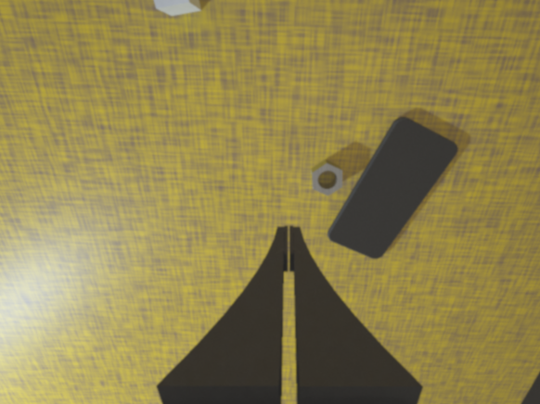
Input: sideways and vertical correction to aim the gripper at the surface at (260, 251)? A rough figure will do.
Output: The lateral and vertical move bringing the gripper in line with the surface at (260, 251) is 36 millimetres left and 125 millimetres down.
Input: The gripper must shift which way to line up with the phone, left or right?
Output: Relative to my fingers, the phone is on my right.
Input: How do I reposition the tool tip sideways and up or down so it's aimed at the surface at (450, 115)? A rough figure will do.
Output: The alignment correction needed for the surface at (450, 115) in the gripper's frame is 166 millimetres right and 42 millimetres up.
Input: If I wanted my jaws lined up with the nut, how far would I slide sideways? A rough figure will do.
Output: To be in line with the nut, the fingertips should slide 47 millimetres right.
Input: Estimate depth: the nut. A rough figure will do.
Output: The distance from the camera to the nut comes out to 332 millimetres.
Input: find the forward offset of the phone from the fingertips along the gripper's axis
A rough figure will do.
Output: The approach depth from the fingertips to the phone is about 160 millimetres.
